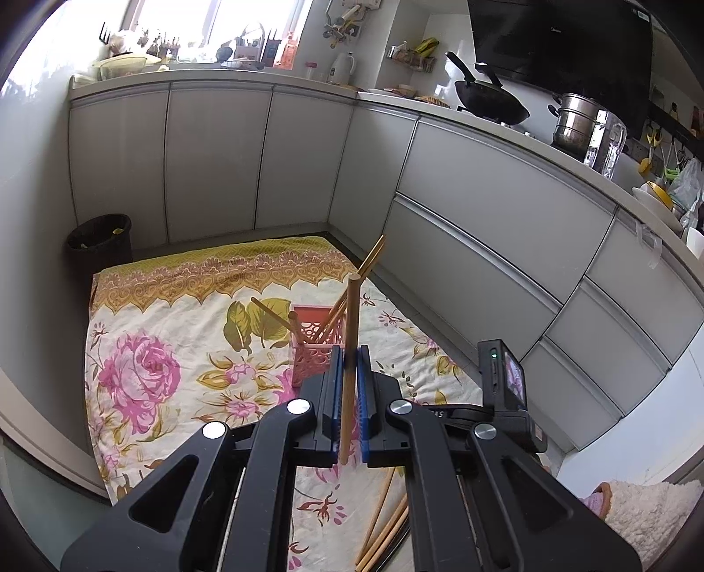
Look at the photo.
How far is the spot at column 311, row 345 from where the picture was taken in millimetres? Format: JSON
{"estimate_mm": 320}
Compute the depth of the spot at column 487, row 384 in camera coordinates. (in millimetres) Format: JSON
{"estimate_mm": 222}
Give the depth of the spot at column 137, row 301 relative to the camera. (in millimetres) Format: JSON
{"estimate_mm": 387}
